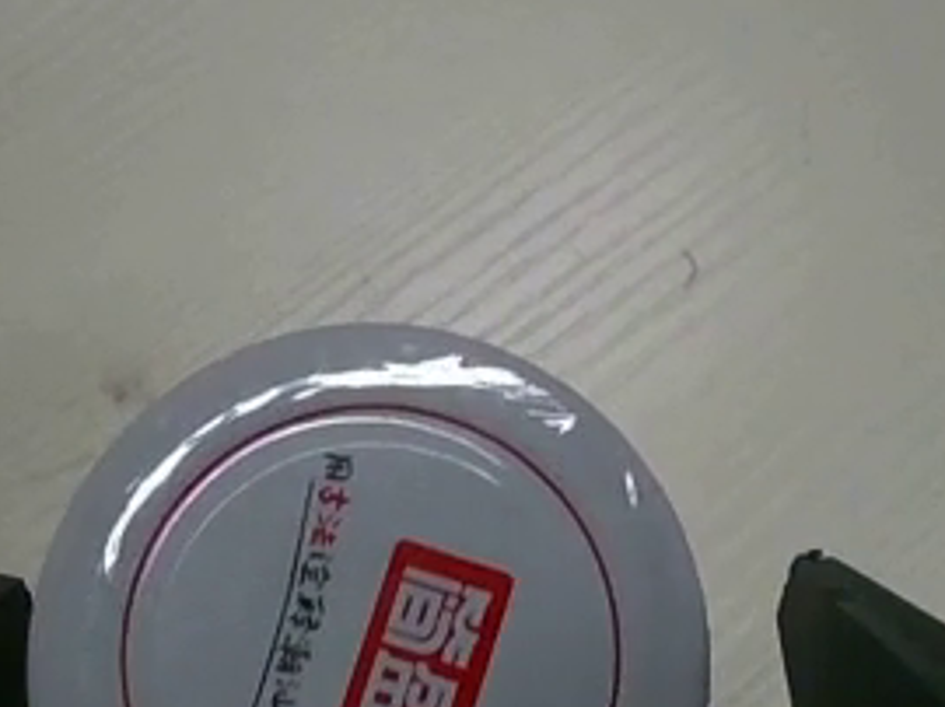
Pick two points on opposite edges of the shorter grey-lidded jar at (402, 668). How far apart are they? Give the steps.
Physical size ~ 5.9 cm
Opposite edges: (33, 668), (705, 668)
Size in pixels = 705 - 33 = 672 px
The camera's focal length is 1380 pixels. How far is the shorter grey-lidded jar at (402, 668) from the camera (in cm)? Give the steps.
Distance from the camera = focal length * physical size / size in pixels = 1380 * 5.9 / 672 = 12.1 cm
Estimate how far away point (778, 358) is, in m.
0.227
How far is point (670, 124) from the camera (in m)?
0.234
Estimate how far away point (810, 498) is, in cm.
22.3
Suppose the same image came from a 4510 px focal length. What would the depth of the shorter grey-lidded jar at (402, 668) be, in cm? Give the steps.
Distance from the camera = focal length * physical size / size in pixels = 4510 * 5.9 / 672 = 39.6 cm
